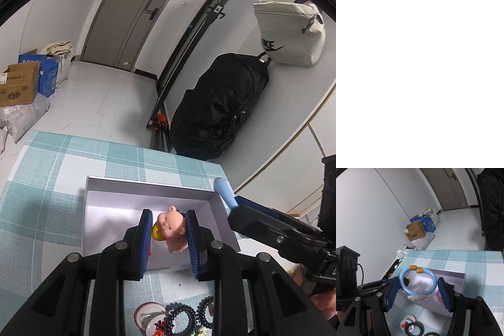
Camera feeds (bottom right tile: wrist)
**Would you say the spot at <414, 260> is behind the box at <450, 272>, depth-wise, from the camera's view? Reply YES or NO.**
YES.

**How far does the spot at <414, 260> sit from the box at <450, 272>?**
21.8 centimetres.

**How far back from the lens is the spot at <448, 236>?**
111.7 centimetres.

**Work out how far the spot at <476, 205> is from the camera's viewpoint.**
148.6 centimetres.

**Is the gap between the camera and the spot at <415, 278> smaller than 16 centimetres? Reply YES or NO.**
NO.

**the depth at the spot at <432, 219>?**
138.8 centimetres.

